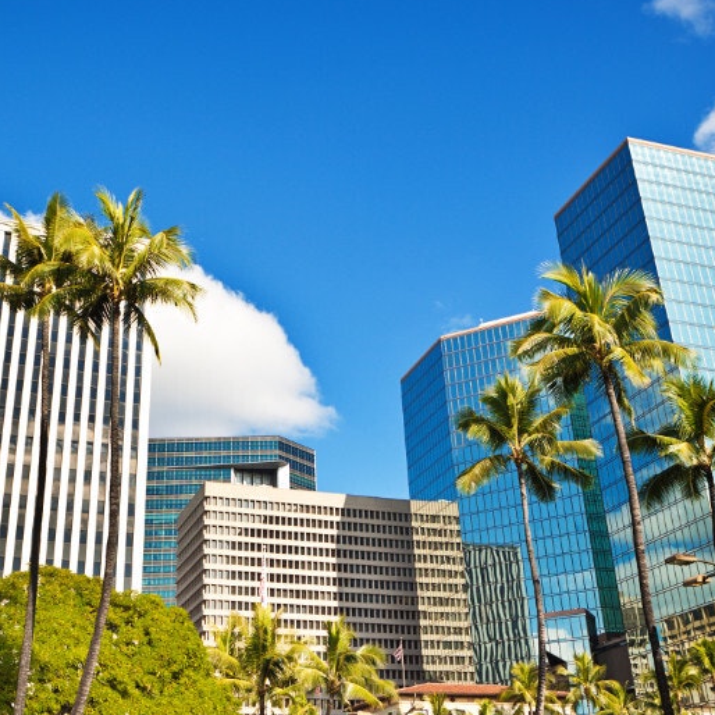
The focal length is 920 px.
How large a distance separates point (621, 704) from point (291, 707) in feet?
101

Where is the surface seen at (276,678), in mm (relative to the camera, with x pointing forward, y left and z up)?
(59138, 5232, -20615)

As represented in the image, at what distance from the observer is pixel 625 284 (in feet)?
113

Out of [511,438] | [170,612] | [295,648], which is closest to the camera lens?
[511,438]

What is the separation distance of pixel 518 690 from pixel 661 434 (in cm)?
4313

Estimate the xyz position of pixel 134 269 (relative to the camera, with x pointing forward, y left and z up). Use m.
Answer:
(30.99, 7.55, 2.99)

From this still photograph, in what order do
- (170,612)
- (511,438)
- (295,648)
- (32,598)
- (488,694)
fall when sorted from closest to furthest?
(32,598) → (511,438) → (170,612) → (295,648) → (488,694)

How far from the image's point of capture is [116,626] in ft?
155

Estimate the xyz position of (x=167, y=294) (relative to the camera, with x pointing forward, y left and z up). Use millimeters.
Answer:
(31083, 6434, 2148)

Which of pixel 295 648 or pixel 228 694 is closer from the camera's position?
pixel 228 694

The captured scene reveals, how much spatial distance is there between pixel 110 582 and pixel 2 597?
692 inches

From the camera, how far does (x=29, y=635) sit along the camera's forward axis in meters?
30.7

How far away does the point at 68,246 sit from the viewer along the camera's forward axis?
3084cm

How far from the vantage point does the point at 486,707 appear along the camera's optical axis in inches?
2867

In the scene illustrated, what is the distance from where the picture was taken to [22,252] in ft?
107

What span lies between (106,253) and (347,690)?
41.8 meters

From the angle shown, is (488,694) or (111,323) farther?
(488,694)

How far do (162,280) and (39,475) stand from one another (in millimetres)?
8250

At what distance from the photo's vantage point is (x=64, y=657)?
4000cm

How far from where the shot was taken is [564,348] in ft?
111

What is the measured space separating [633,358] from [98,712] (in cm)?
2665

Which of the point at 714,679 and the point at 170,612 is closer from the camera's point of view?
the point at 170,612

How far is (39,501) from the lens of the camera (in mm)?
30390
